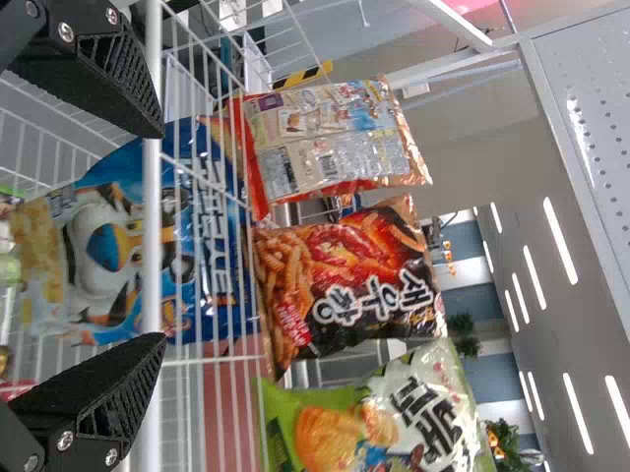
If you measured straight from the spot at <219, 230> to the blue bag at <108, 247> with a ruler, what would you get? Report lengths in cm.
12.1
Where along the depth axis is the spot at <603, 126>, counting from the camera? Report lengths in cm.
42.2
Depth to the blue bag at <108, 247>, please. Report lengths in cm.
42.7
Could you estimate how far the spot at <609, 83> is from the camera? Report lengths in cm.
43.1
